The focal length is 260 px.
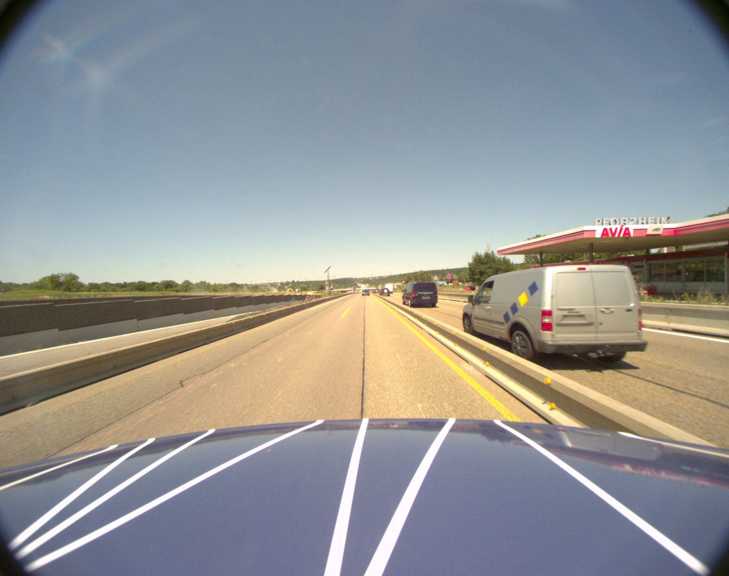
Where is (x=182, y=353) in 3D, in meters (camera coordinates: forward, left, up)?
(7.17, 5.15, -1.74)

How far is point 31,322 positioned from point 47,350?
20.4 feet

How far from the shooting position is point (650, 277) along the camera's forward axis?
3.42 metres

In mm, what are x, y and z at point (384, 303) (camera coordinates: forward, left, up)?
(24781, -1786, -1241)

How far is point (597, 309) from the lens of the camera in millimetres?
3365

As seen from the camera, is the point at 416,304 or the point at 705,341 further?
the point at 416,304

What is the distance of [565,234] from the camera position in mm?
19869

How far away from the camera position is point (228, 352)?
24.3 feet

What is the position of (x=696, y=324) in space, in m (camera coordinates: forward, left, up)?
(3.33, -4.31, -0.43)

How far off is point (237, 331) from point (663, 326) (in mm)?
11359

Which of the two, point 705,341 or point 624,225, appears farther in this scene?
point 624,225

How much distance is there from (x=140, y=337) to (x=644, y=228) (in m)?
49.0

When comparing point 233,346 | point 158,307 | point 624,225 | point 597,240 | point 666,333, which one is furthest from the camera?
point 158,307

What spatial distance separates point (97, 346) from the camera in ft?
83.2

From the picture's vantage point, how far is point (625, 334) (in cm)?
331

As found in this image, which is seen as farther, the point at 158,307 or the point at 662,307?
the point at 158,307

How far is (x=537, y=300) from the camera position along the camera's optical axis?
4.47 meters

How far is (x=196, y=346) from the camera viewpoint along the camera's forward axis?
784 centimetres

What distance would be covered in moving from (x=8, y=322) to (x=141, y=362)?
37.4 metres

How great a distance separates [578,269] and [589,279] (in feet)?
137

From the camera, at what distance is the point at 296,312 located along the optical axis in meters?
18.7

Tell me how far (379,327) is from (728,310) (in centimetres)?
1028

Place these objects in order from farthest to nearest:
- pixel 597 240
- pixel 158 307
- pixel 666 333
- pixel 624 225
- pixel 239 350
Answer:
pixel 158 307
pixel 597 240
pixel 624 225
pixel 239 350
pixel 666 333
